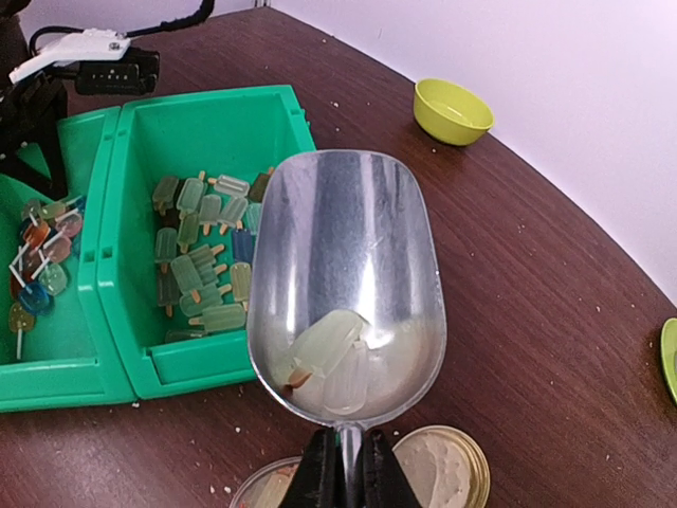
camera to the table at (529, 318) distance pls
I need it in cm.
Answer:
I'd estimate 31.5 centimetres.
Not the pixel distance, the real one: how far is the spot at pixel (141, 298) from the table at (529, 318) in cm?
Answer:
Best guess: 32.6 centimetres.
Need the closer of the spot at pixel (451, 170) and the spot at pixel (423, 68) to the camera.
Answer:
That would be the spot at pixel (451, 170).
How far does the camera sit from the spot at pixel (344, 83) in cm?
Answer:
The spot at pixel (344, 83) sits about 47.5 centimetres away.
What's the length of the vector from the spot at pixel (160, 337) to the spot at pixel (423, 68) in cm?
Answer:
That's roughly 54.5 centimetres.
